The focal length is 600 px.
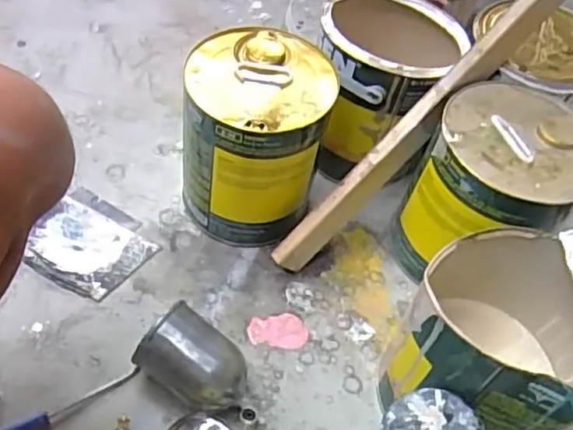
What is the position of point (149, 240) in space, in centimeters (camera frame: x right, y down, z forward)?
(-17.1, 3.2, 74.1)

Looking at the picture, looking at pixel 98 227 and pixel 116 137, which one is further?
pixel 116 137

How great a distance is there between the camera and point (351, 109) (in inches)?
28.62

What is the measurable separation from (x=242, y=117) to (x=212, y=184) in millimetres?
106

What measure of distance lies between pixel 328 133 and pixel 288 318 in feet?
0.794

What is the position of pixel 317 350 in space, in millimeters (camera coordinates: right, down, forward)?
(34, 152, 685)

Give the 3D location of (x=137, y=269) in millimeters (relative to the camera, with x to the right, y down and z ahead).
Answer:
(-178, 64, 710)

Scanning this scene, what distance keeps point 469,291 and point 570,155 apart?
0.172 metres

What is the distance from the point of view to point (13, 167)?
33.8 cm

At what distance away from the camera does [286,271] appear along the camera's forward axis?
0.733 m

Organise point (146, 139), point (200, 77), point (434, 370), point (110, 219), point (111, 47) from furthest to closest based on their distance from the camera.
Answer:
1. point (111, 47)
2. point (146, 139)
3. point (110, 219)
4. point (200, 77)
5. point (434, 370)

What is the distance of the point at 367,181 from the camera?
0.684 m

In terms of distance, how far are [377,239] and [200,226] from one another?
229mm

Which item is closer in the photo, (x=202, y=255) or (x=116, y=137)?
(x=202, y=255)

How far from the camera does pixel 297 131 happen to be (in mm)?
598

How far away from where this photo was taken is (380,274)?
75.4 cm

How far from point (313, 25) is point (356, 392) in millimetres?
653

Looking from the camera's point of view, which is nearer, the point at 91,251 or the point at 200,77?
the point at 200,77

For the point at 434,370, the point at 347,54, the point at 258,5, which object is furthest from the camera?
the point at 258,5

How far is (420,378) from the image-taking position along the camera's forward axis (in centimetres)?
54.9

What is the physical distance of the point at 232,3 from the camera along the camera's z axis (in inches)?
41.62

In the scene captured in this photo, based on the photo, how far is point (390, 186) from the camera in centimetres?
83.8

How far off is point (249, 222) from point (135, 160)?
8.51 inches
